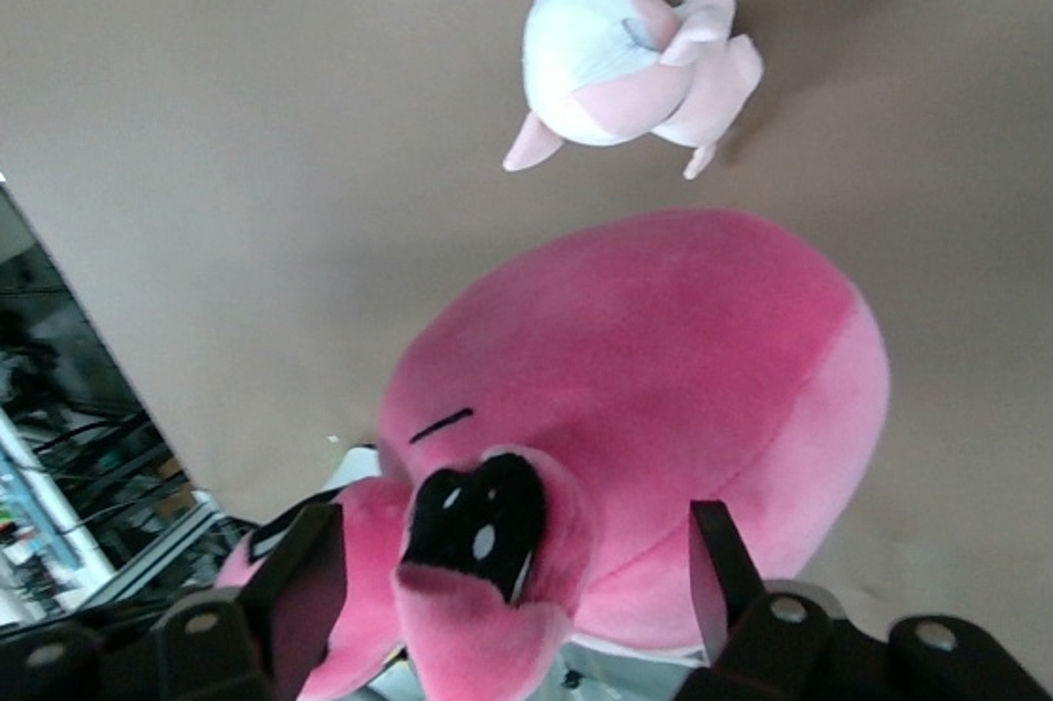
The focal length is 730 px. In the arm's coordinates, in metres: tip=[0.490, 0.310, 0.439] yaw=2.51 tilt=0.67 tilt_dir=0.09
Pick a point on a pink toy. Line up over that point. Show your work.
Pink toy: at (662, 359)
Spot straight below the gripper: (516, 524)
Gap right in the picture: about 0.014 m
Gap up in the picture: about 0.021 m
Picture right, in the arm's axes = (cos(yaw), sin(yaw)) = (cos(2.51), sin(2.51)) = (-0.807, 0.590)
Picture up, in the arm's axes = (-sin(yaw), cos(yaw)) = (-0.590, -0.807)
Move = gap right * picture right + gap up * picture up = 0.014 * (-0.807, 0.590) + 0.021 * (-0.590, -0.807) = (-0.024, -0.009) m
Target = tip + move = (0.490, 0.310) + (-0.024, -0.009) = (0.466, 0.301) m
Distance to move = sqrt((-0.024)^2 + (-0.009)^2) = 0.026 m
Already lined up (within 0.02 m)? 0.026 >= 0.02, so no
